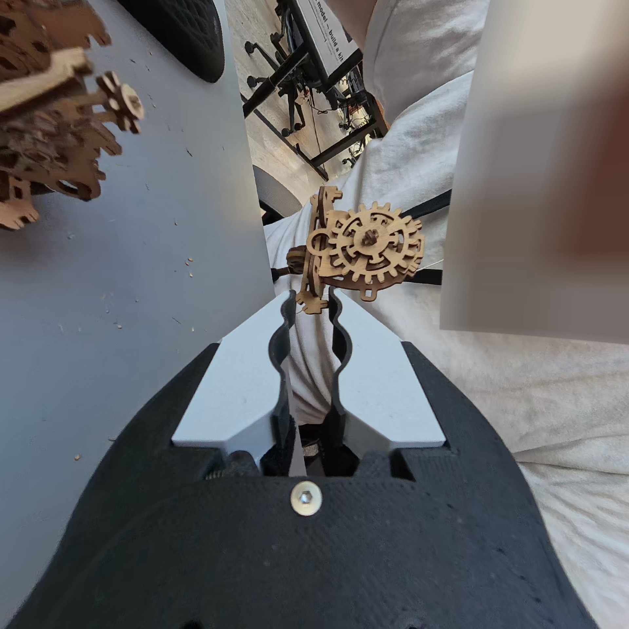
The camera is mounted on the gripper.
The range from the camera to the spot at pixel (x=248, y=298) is 226 millimeters.
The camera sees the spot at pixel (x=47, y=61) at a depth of 87 millimeters.
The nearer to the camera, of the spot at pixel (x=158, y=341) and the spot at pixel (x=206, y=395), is the spot at pixel (x=206, y=395).
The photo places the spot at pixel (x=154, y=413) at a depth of 71 millimeters.
